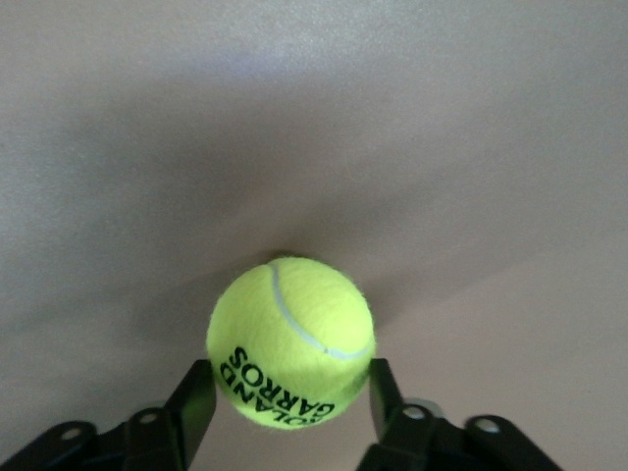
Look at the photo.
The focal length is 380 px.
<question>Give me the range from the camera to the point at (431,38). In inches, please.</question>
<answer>5.9 in</answer>
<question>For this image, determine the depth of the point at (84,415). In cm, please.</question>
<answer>19.4 cm</answer>
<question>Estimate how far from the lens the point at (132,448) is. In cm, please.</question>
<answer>9.6 cm</answer>
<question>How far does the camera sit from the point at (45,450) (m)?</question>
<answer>0.097 m</answer>
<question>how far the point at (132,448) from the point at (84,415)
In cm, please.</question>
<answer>12.8 cm</answer>
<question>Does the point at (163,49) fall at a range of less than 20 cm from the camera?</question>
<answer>Yep</answer>
